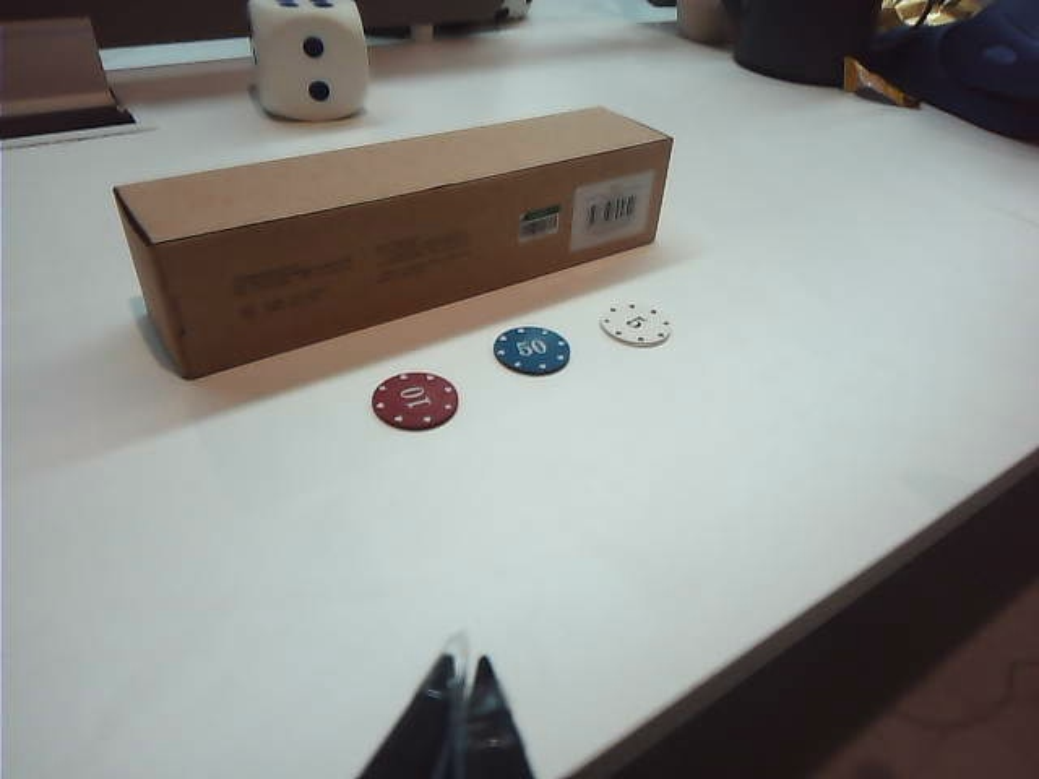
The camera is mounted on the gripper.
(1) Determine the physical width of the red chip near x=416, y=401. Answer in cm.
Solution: It's about 3.8 cm across.
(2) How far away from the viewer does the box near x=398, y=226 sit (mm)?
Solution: Around 358 mm.
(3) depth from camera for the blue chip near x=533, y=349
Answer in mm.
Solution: Close to 371 mm.
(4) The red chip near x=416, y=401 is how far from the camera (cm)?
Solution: It's about 33.2 cm away.
